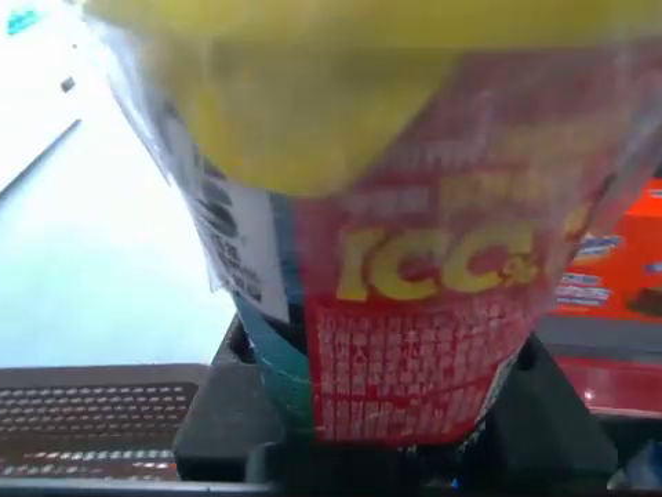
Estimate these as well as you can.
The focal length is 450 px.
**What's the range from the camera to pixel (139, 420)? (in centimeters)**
It's 36.9 cm away.

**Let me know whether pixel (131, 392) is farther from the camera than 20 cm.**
yes

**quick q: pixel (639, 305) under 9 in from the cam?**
no

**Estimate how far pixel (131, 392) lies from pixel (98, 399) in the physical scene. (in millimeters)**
Close to 28 mm.

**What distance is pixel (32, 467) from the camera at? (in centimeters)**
Roughly 37.3 cm.

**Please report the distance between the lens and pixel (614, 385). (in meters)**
0.313 m from the camera.

